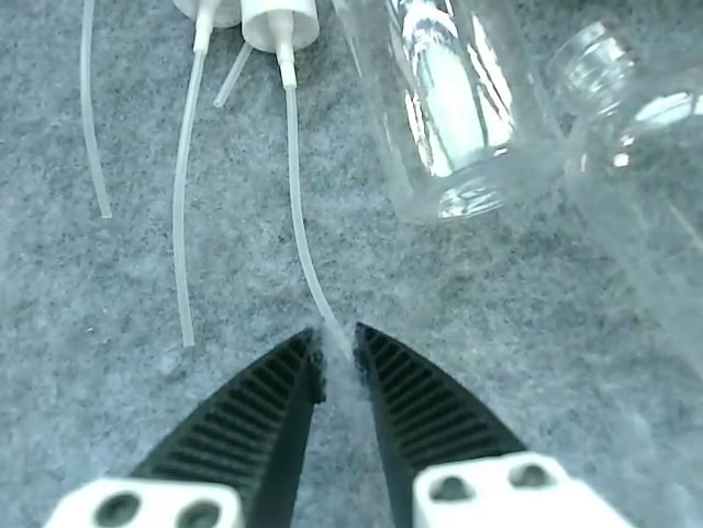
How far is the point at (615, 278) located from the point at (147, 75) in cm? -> 16.2
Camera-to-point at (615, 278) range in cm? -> 13.2
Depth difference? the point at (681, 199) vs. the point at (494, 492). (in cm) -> 5.7
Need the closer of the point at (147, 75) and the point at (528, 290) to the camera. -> point at (528, 290)
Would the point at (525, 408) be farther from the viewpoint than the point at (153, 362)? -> No
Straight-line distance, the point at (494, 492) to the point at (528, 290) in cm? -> 7.2
